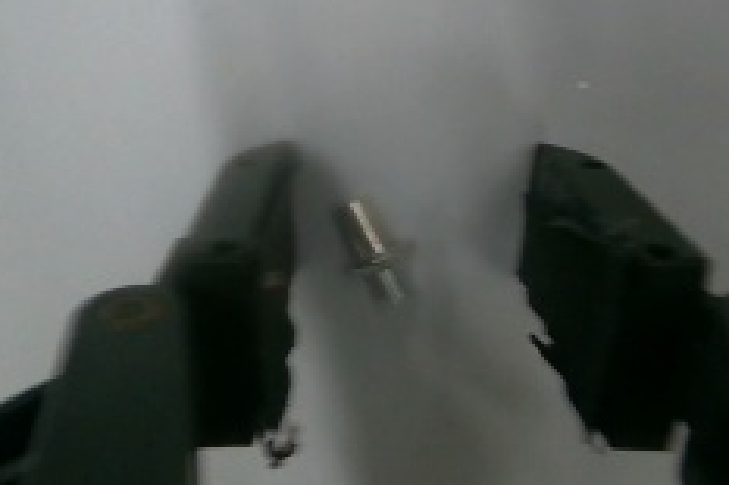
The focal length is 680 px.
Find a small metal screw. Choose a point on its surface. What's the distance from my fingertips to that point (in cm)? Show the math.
Where the fingertips would meet: at (396, 220), depth ≈ 11.2 cm
Small metal screw: at (380, 255), depth ≈ 11.0 cm
Forward = object depth − fingertip depth = 11.0 − 11.2 = -0.2 cm
Right of the fingertips ≈ -0.3 cm
Down from the fingertips ≈ 0.5 cm
Total distance = √(forward² + right² + down²) = √((-0.2)² + (-0.3)² + 0.5²) = 0.6 cm
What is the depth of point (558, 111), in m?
0.106
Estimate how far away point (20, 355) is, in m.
0.119
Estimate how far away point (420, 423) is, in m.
0.121
